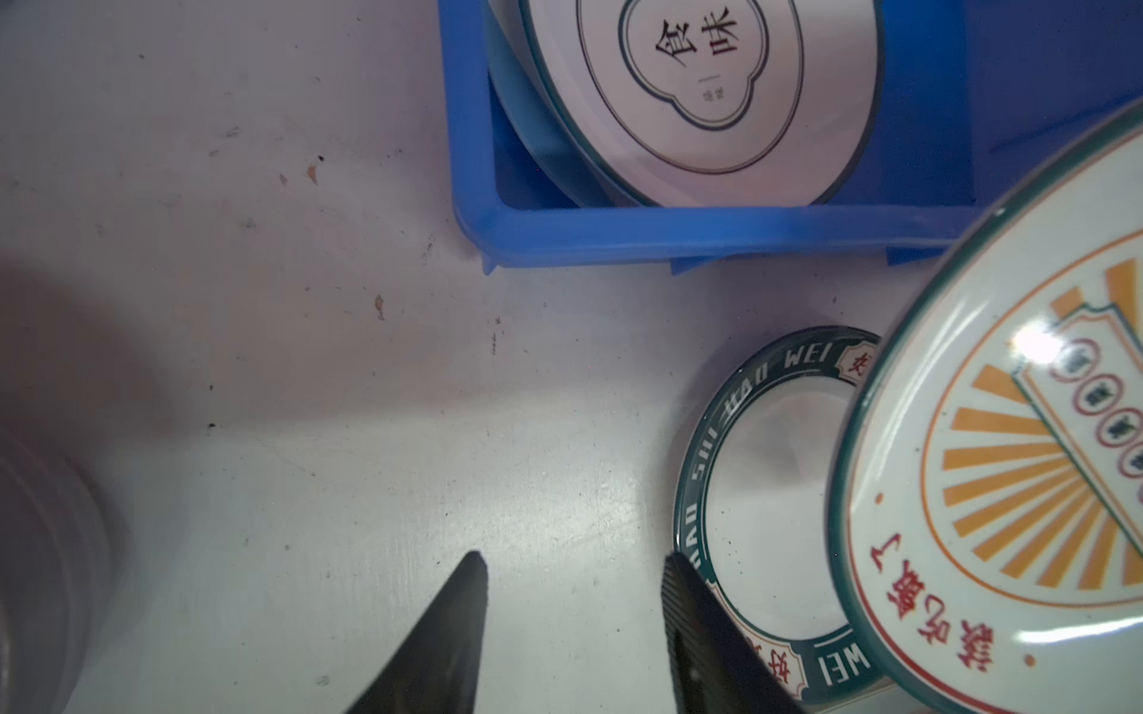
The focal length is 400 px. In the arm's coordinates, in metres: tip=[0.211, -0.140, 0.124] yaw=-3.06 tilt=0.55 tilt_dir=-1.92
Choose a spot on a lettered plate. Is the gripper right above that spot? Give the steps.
Lettered plate: at (756, 467)
Spot straight below the gripper: (513, 464)
Error right in the picture ≈ 0.144 m
Error up in the picture ≈ -0.010 m
Picture right, in the arm's axes = (cos(yaw), sin(yaw)) = (cos(-3.06), sin(-3.06)) = (-0.997, -0.082)
Picture up, in the arm's axes = (-sin(yaw), cos(yaw)) = (0.082, -0.997)
Move = error right · picture right + error up · picture up = 0.144 · (-0.997, -0.082) + (-0.010) · (0.082, -0.997) = (-0.144, -0.002) m
Goal = tip + move = (0.211, -0.140) + (-0.144, -0.002) = (0.067, -0.142) m
Length of the move = √((-0.144)² + (-0.002)²) = 0.144 m
Lined up (within 0.02 m)? 0.144 ≥ 0.02, so no
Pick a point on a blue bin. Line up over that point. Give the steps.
Blue bin: at (1006, 75)
Spot straight below the gripper: (513, 464)
Error right in the picture ≈ 0.314 m
Error up in the picture ≈ 0.221 m
Picture right, in the arm's axes = (cos(yaw), sin(yaw)) = (cos(-3.06), sin(-3.06)) = (-0.997, -0.082)
Picture up, in the arm's axes = (-sin(yaw), cos(yaw)) = (0.082, -0.997)
Move = error right · picture right + error up · picture up = 0.314 · (-0.997, -0.082) + 0.221 · (0.082, -0.997) = (-0.295, -0.246) m
Goal = tip + move = (0.211, -0.140) + (-0.295, -0.246) = (-0.084, -0.386) m
Length of the move = √((-0.295)² + (-0.246)²) = 0.384 m
Lined up before the move (within 0.02 m)? 0.384 ≥ 0.02, so no
